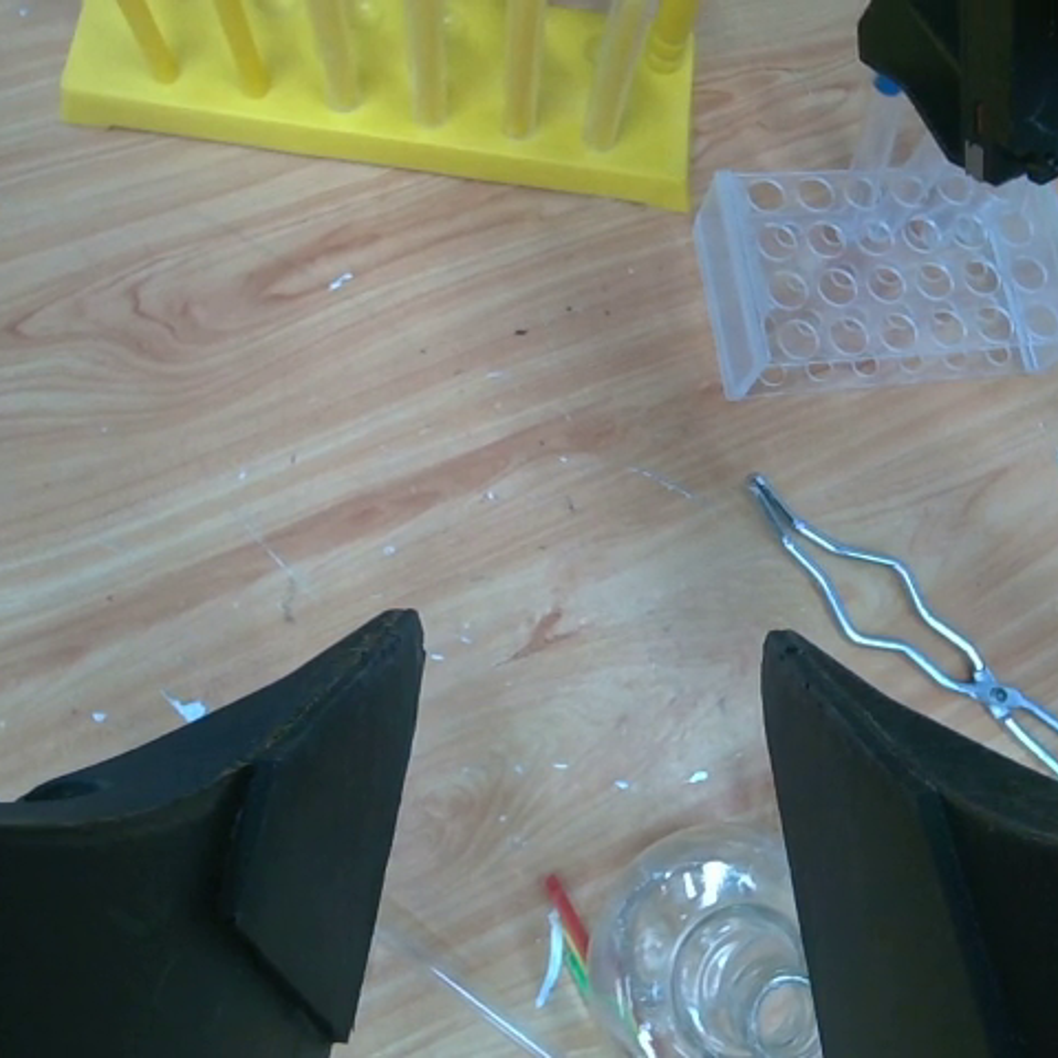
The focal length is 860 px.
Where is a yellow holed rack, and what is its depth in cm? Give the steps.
Location: (532, 93)
Opposite edges: (62, 83), (690, 105)
Size in pixels = √((690 - 62)² + (105 - 83)²) = 628 px
Actual size ≈ 23.1 cm
Distance = focal length · actual size / size in pixels = 860 · 23.1 / 628 = 31.6 cm
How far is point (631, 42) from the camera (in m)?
0.278
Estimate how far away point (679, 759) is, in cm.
29.1
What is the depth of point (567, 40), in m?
0.337
